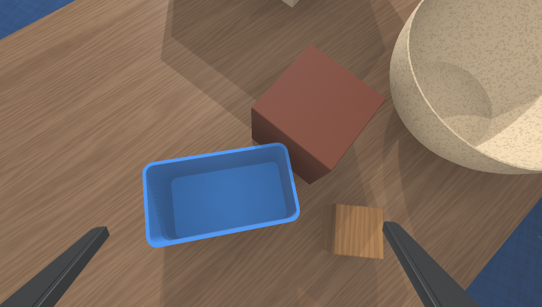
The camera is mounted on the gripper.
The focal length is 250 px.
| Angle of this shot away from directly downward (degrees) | 15 |
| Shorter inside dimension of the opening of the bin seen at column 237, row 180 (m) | 0.038 |
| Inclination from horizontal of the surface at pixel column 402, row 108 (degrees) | 74 |
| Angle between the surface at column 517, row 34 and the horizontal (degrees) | 68 |
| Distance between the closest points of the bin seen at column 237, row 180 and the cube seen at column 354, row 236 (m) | 0.023 |
